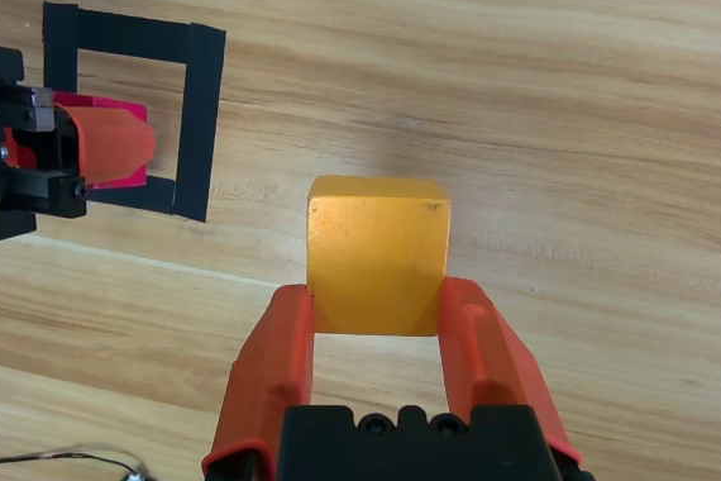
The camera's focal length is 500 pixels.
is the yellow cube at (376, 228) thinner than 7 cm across yes
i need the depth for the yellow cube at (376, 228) approx. 14.1 cm
